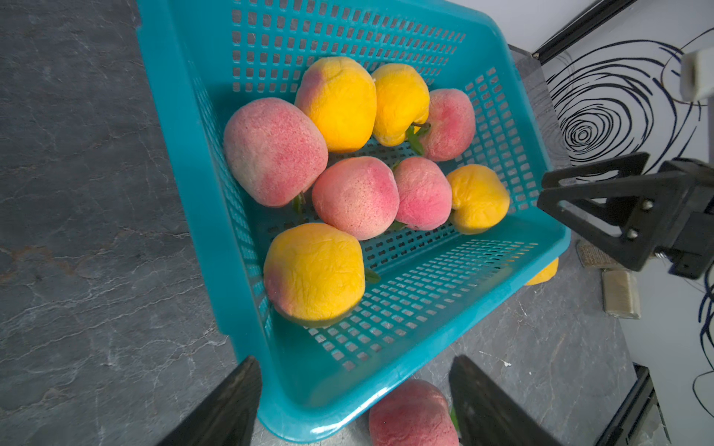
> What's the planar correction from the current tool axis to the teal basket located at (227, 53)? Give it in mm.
left by 96 millimetres and up by 111 millimetres
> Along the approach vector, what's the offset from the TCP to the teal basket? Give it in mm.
160 millimetres
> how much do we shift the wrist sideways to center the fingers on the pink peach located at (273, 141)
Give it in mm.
left by 53 millimetres
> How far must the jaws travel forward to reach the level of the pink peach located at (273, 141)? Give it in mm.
106 millimetres
